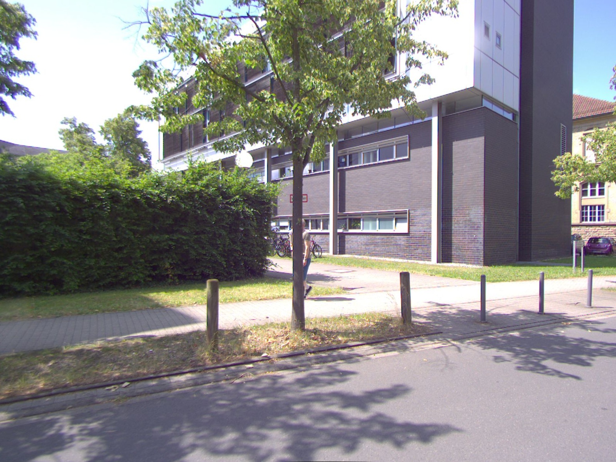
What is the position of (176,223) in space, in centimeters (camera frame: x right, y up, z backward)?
(-356, 20, -1054)

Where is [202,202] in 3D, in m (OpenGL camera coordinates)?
(-2.95, 0.77, -10.87)

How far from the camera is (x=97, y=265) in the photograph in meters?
9.41

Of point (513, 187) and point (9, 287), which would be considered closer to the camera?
point (9, 287)

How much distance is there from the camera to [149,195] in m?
9.91

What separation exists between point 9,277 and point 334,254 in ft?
46.4

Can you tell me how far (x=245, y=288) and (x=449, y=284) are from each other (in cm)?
553

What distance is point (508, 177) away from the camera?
744 inches

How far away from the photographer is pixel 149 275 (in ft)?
33.7

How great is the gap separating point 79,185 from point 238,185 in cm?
397

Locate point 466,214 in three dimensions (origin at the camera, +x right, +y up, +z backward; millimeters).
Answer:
(7421, 730, -17341)

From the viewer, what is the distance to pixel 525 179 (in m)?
20.9

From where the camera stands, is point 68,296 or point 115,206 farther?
point 115,206

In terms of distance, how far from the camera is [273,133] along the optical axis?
19.9 ft

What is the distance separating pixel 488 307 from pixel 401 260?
977 centimetres

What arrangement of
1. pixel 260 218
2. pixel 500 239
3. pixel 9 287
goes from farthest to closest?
pixel 500 239
pixel 260 218
pixel 9 287

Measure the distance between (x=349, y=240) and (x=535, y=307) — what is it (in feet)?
52.5

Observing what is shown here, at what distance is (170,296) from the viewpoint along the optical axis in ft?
26.0

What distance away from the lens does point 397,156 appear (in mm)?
20275

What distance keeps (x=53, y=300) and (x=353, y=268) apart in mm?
9054

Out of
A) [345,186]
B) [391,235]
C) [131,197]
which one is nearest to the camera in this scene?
[131,197]

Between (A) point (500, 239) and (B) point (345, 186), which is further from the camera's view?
(B) point (345, 186)

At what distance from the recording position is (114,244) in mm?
9997
